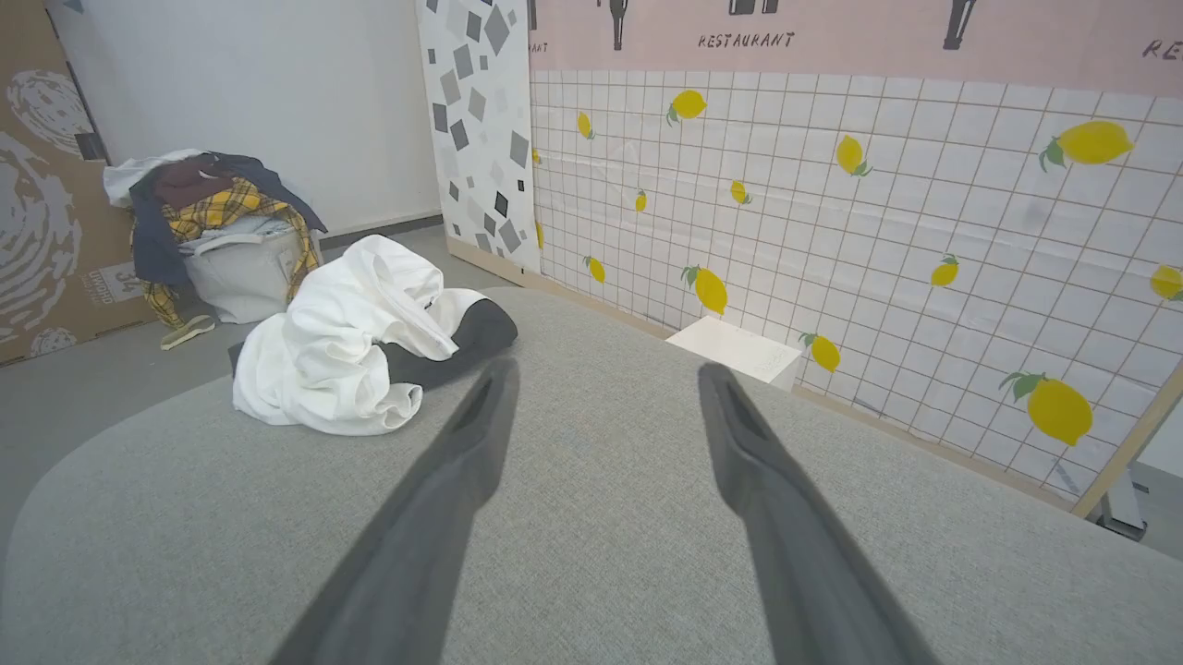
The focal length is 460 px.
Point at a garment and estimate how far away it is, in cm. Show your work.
Pixel: (375, 298)
Opposite edges: (302, 423), (409, 251)
Size in the image = √((409 − 302)² + (423 − 251)²) = 203 px
Physical size ≈ 16.4 cm
Distance = focal length × physical size ÷ size in the image = 460 × 16.4 ÷ 203 = 37.2 cm
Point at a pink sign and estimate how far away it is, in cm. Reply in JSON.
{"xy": [918, 38], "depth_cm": 56.6}
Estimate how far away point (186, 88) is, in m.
1.28
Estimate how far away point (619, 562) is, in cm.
23.6
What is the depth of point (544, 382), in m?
0.38
